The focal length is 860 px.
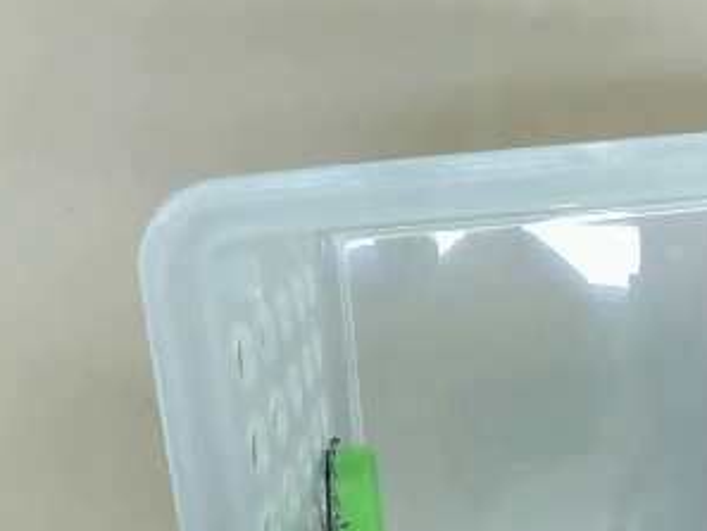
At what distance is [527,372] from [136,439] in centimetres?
10.0

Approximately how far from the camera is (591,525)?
0.197 metres

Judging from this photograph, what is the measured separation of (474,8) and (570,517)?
0.123 meters

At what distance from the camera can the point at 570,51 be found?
19.8cm

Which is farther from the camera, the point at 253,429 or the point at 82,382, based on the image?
the point at 82,382

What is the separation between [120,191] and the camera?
0.685ft

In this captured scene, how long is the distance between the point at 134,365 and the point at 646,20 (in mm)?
154

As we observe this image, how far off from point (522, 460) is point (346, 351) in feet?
0.162

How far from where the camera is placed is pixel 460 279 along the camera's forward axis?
0.192 m

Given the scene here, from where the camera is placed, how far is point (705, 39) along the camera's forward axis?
19.5 centimetres

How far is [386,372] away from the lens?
0.198 m

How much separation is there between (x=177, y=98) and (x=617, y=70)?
0.107 metres

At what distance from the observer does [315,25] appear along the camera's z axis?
0.201 metres

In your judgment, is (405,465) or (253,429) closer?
(253,429)

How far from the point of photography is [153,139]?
8.14 inches

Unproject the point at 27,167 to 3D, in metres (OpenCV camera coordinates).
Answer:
(-0.083, -0.025, 0.210)

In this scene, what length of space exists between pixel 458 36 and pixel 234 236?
0.111 metres

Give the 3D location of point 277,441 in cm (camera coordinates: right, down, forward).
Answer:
(-1.1, 2.7, 12.8)

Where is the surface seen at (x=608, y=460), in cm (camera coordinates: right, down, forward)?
(6.1, 4.6, 19.5)

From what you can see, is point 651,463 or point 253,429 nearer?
point 253,429

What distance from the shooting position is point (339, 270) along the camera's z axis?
19.6 cm
